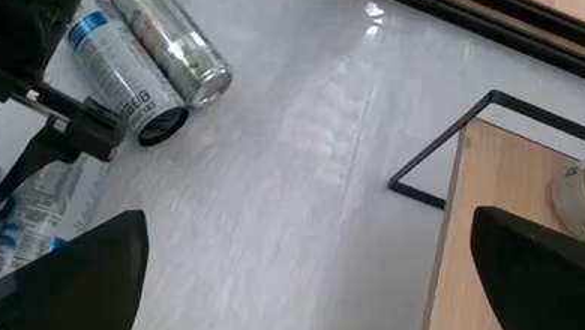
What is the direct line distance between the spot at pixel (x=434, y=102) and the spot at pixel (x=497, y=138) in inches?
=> The vector from the spot at pixel (x=434, y=102) to the spot at pixel (x=497, y=138) has a length of 7.7 inches.
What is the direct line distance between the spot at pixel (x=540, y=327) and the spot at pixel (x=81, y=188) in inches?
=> The vector from the spot at pixel (x=540, y=327) to the spot at pixel (x=81, y=188) has a length of 14.4 inches.
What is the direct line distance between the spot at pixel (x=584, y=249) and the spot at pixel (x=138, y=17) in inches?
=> The vector from the spot at pixel (x=584, y=249) to the spot at pixel (x=138, y=17) has a length of 17.6 inches.
